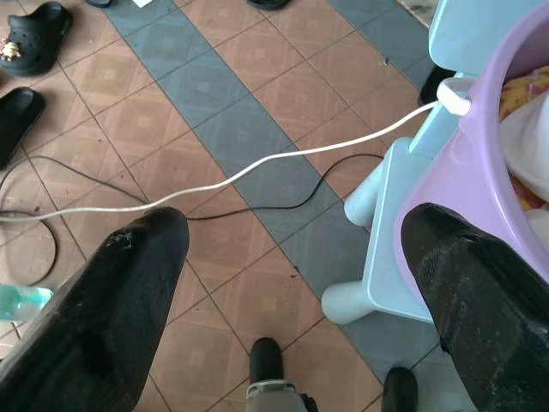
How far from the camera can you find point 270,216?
832 mm

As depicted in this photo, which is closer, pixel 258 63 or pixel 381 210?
pixel 381 210

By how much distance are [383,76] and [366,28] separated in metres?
0.160

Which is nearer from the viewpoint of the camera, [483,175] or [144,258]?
[144,258]

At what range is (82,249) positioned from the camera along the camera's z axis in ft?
2.651

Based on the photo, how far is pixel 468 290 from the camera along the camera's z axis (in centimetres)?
7.0

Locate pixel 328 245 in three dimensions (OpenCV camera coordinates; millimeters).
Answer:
(115, 90, 811)

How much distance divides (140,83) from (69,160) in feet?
0.891

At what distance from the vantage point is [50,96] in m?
0.915

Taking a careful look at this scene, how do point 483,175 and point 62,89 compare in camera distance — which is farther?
point 62,89

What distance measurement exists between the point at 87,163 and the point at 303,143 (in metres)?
0.545

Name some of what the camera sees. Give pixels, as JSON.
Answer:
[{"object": "white cable", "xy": [310, 151]}]

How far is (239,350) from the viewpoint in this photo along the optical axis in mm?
747

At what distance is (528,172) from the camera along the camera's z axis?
11.01 inches

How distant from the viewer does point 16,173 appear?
2.818ft

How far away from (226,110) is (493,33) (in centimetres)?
66.4

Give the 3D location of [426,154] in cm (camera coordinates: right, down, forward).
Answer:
(21.9, -7.8, 51.5)

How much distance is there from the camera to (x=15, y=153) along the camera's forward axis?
2.861 feet
